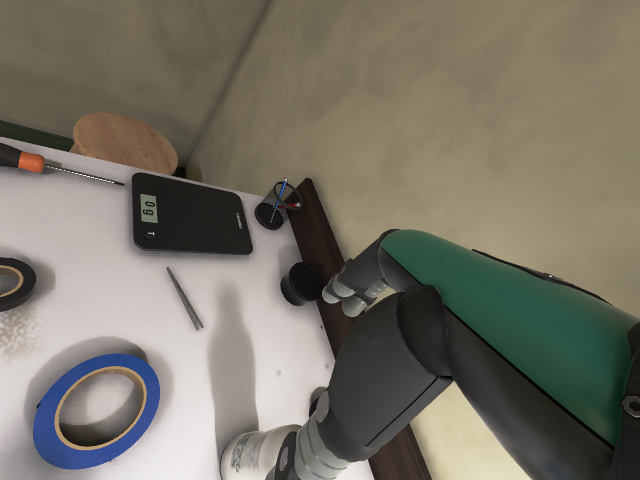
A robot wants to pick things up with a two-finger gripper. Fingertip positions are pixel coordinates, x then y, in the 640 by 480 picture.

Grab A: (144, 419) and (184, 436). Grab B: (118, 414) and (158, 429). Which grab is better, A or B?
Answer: B

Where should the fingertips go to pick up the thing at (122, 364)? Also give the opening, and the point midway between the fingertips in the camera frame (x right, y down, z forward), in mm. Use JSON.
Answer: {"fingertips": [[58, 369], [86, 393]], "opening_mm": 42, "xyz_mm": [-290, 166, 310]}

